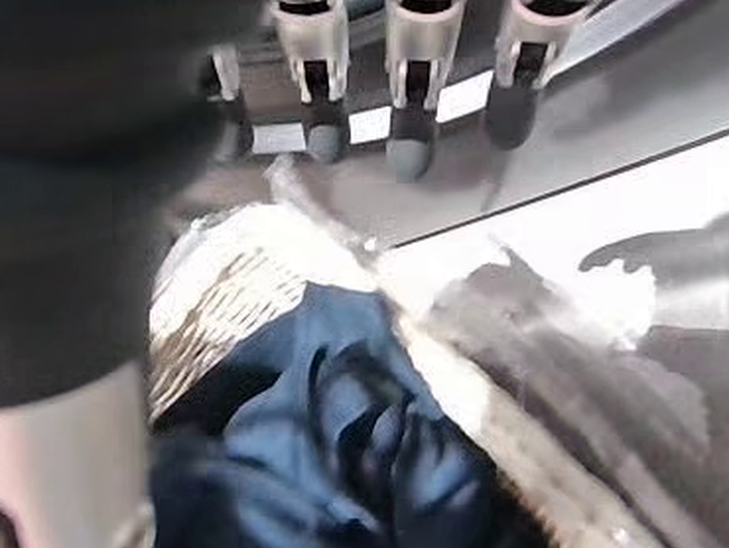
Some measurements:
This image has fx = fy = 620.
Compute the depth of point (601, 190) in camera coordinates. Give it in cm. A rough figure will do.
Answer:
Maybe 63 cm.
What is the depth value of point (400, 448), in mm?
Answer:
Roughly 212 mm from the viewpoint.
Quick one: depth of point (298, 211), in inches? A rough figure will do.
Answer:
Estimated at 11 in.
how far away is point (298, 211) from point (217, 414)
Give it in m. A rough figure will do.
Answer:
roughly 0.10 m
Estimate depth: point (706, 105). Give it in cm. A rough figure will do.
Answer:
Roughly 49 cm.
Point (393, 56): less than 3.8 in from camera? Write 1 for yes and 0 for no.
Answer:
0
